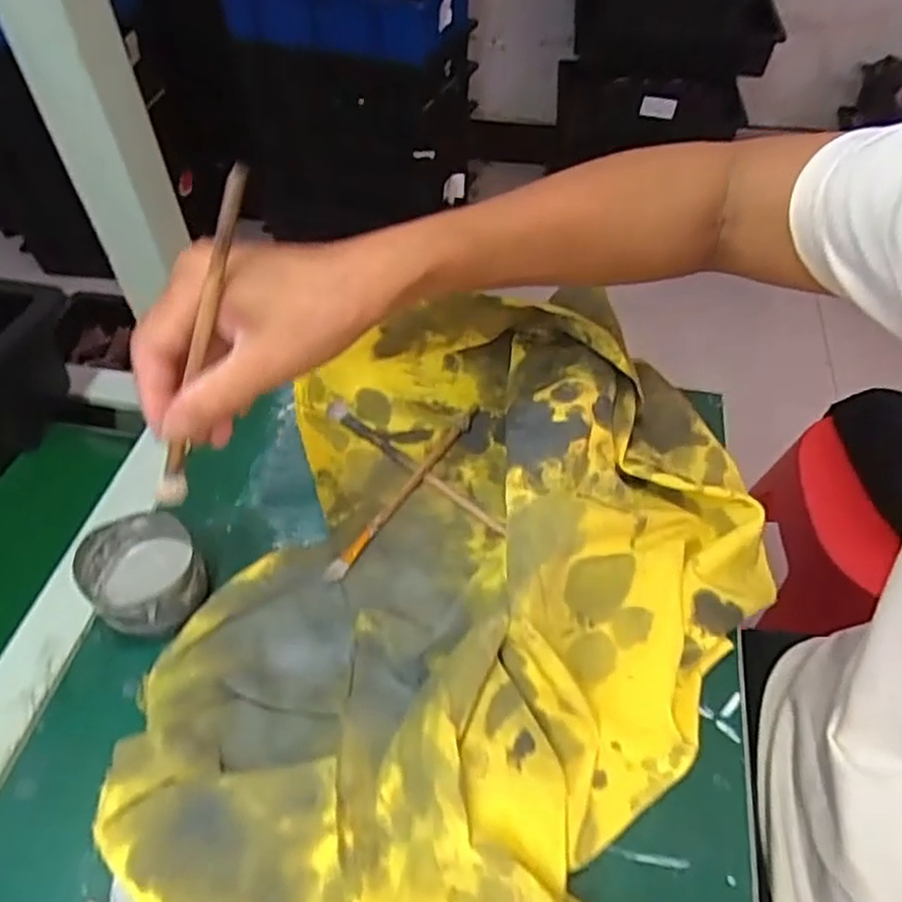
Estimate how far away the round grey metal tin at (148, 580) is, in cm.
43.1
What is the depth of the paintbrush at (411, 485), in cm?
49.5
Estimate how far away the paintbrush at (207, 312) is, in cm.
30.4
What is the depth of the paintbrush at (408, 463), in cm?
51.4
